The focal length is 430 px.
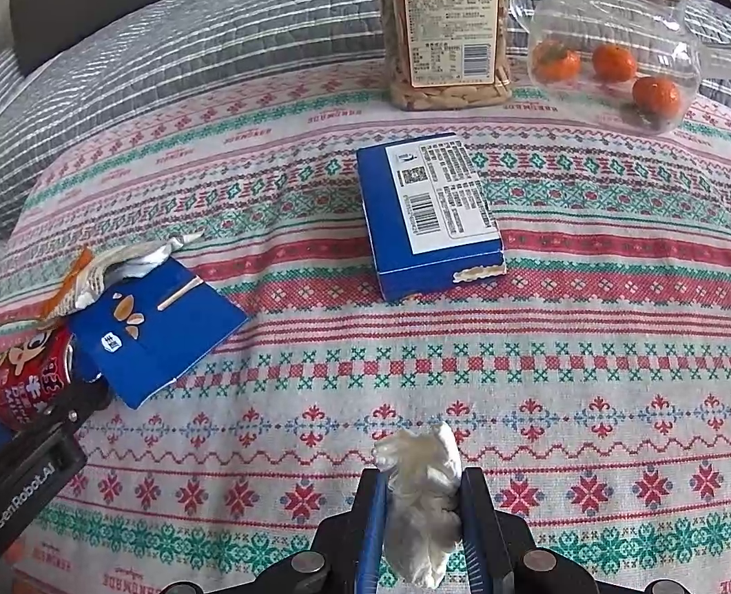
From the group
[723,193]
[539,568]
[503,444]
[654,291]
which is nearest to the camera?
[539,568]

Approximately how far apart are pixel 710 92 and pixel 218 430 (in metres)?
0.505

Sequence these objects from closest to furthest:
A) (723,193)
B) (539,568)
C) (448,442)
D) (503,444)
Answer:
(539,568), (448,442), (503,444), (723,193)

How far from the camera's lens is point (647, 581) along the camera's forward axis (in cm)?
10.6

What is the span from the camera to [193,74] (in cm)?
38.1

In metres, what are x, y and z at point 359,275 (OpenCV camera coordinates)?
(-0.003, -0.010, 0.209)

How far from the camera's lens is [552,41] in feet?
0.896

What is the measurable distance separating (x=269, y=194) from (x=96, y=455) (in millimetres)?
185

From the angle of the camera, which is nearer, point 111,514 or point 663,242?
point 111,514

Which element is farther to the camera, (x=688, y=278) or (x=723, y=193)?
(x=723, y=193)

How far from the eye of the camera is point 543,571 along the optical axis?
0.196 ft

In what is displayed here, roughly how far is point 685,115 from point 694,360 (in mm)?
259

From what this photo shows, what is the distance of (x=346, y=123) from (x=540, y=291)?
7.34 inches

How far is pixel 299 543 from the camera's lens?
0.469 ft

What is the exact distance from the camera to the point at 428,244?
180 mm

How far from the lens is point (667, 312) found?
0.549 feet

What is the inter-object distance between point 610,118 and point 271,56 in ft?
0.995

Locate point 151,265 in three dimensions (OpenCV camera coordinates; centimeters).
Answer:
(-10.9, -2.0, 19.7)

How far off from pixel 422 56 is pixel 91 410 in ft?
0.913

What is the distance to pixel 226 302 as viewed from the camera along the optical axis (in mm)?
197

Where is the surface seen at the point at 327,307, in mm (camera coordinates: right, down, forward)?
(-18, 5, 202)

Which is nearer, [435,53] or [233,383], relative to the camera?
[233,383]

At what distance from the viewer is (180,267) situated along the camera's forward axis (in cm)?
20.5
